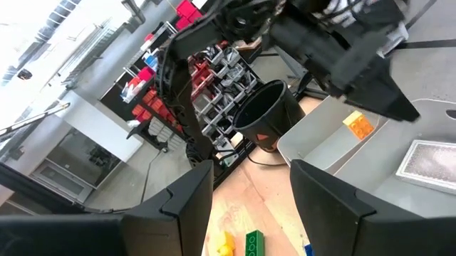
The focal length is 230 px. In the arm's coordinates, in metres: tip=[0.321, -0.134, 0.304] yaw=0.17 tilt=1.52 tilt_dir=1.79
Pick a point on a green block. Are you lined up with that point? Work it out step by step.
Green block: pixel (254, 237)
Spot straight below the gripper: below the picture
Offset right in the picture ≈ -0.191 m
Offset up in the picture ≈ 0.237 m
Picture right, in the arm's axes = (cos(yaw), sin(yaw)) = (cos(0.17), sin(0.17)) = (0.986, 0.169)
Picture up, in the arm's axes = (-sin(yaw), cos(yaw)) = (-0.169, 0.986)
Move = offset right * picture right + offset up * picture up = -0.191 * (0.986, 0.169) + 0.237 * (-0.169, 0.986) = (-0.228, 0.201) m
New position = tip + move = (0.321, -0.134) + (-0.228, 0.201) = (0.093, 0.067) m
Distance to move = sqrt((-0.228)^2 + 0.201^2) = 0.304 m
Lined up (within 0.02 m)? 0.304 >= 0.02, so no
